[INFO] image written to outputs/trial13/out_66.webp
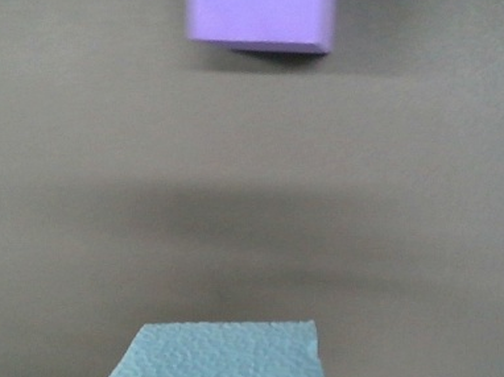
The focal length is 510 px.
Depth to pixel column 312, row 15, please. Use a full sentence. From the viewpoint of this photo, pixel column 312, row 15 is 9 in away.
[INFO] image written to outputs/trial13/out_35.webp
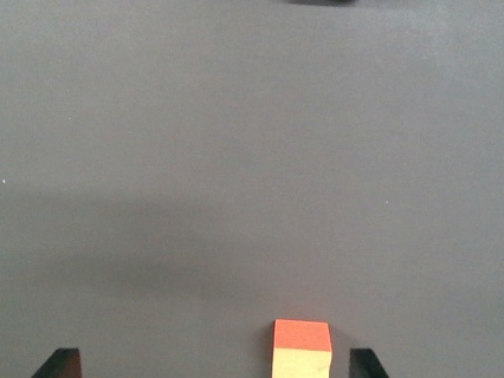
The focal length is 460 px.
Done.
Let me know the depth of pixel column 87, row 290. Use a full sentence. In this image, the depth of pixel column 87, row 290 is roughly 21 in.
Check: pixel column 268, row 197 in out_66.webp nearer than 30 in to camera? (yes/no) Yes.
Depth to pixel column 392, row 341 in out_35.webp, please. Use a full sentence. In camera coordinates, pixel column 392, row 341 in out_35.webp has a depth of 20 in.
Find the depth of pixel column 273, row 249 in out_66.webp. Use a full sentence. Pixel column 273, row 249 in out_66.webp sits 12 in from the camera.
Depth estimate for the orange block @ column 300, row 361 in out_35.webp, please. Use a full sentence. Looking through the camera, the orange block @ column 300, row 361 in out_35.webp is about 18 in away.
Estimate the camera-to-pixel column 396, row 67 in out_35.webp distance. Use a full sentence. The z-distance from the camera to pixel column 396, row 67 in out_35.webp is 18 in.
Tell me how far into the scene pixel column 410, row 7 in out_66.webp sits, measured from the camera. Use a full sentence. Pixel column 410, row 7 in out_66.webp has a depth from the camera of 11 in.
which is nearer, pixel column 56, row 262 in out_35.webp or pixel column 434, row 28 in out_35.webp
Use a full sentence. Between pixel column 434, row 28 in out_35.webp and pixel column 56, row 262 in out_35.webp, the nearer to the camera turns out to be pixel column 434, row 28 in out_35.webp.
